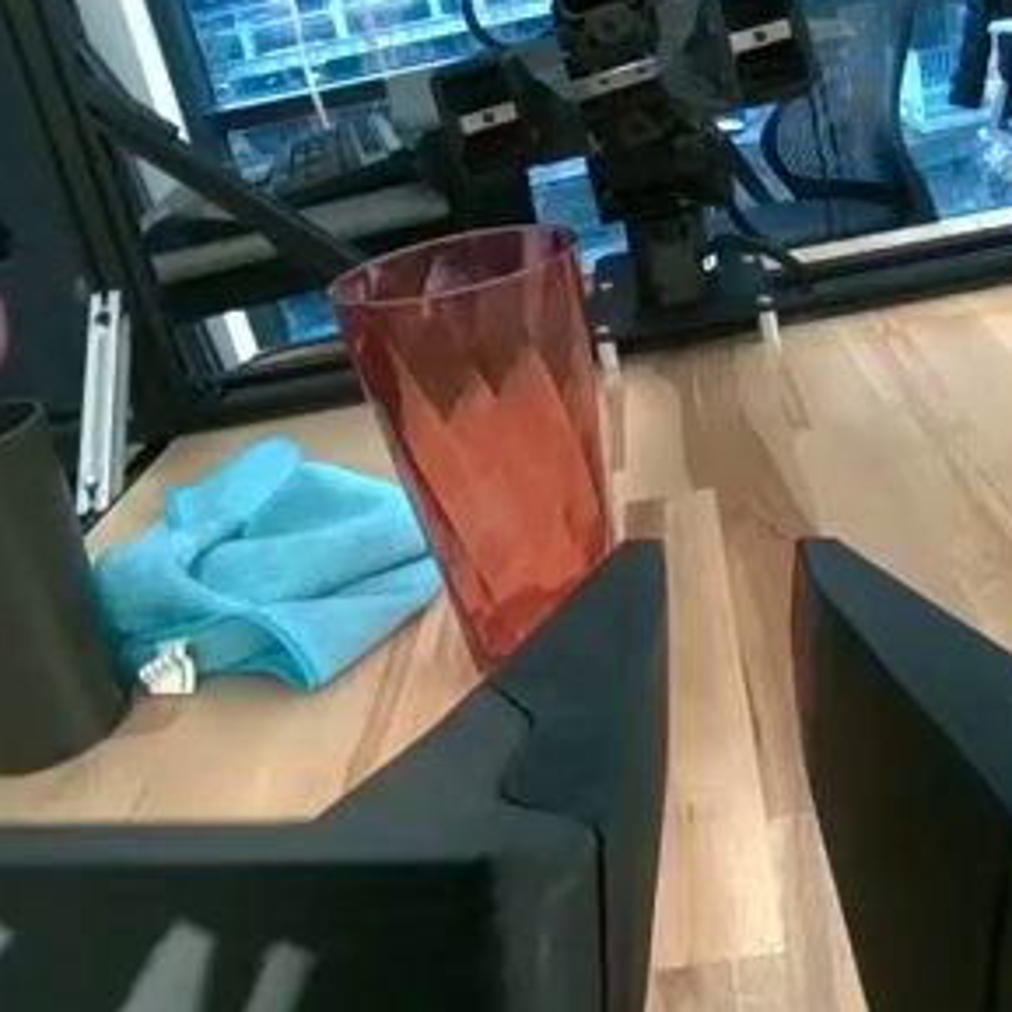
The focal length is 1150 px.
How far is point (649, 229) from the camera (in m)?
0.749
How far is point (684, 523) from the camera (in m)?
0.532
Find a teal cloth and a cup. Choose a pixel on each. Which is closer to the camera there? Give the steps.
Teal cloth: at (274, 576), depth: about 49.1 cm
Cup: at (460, 316), depth: about 36.6 cm
Depths: 36.6 < 49.1
Closer to the camera: cup
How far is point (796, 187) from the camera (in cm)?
296.5
